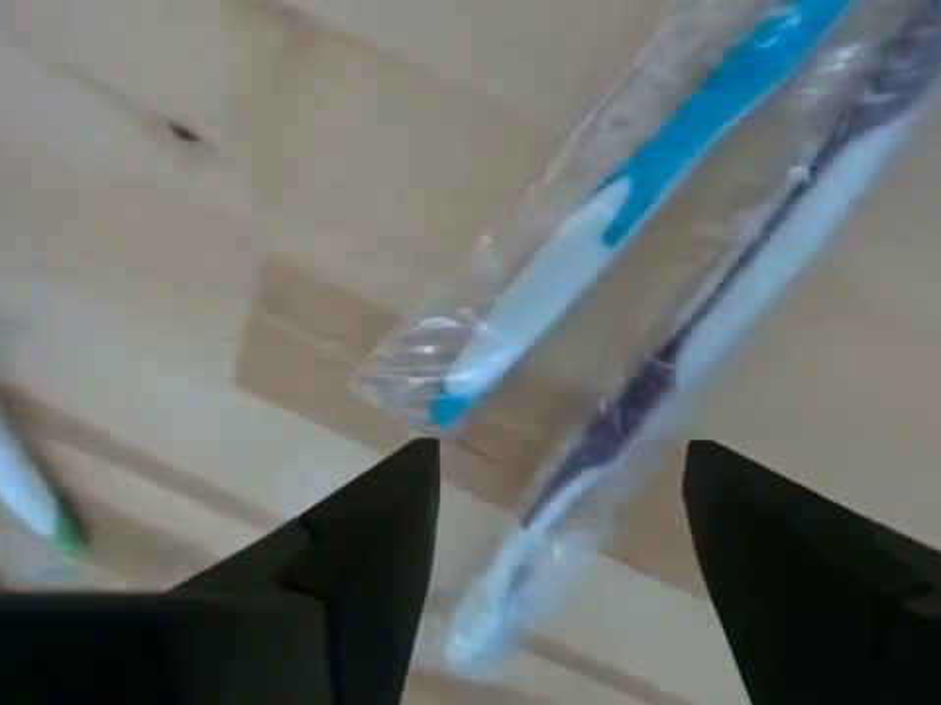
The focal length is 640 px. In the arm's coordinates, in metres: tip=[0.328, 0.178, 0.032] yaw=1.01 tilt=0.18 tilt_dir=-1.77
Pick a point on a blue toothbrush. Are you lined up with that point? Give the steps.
Blue toothbrush: pixel (767, 57)
Spot straight below the gripper: (579, 362)
Gap right in the image: about 0.031 m
Gap up in the image: about 0.064 m
Image right, in the arm's axes = (cos(yaw), sin(yaw)) = (cos(1.01), sin(1.01)) = (0.532, 0.847)
Image up, in the arm's axes = (-sin(yaw), cos(yaw)) = (-0.847, 0.532)
Move = gap right * image right + gap up * image up = 0.031 * (0.532, 0.847) + 0.064 * (-0.847, 0.532) = (-0.038, 0.060) m
New position = tip + move = (0.328, 0.178) + (-0.038, 0.060) = (0.290, 0.238) m
Length of the move = sqrt((-0.038)^2 + 0.060^2) = 0.071 m
Lined up (within 0.02 m)? 0.071 >= 0.02, so no
